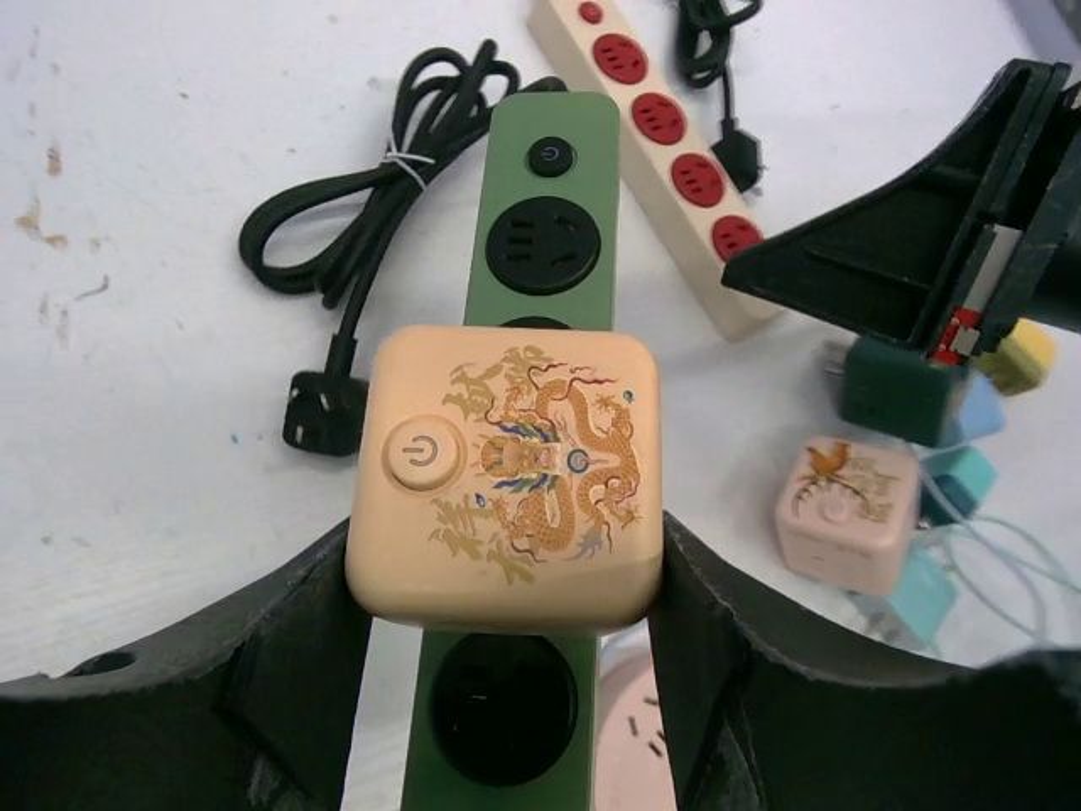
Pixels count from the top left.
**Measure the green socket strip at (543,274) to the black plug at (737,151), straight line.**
28.3 centimeters.

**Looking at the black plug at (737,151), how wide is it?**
2.7 centimeters.

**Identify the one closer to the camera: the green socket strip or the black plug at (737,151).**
The green socket strip.

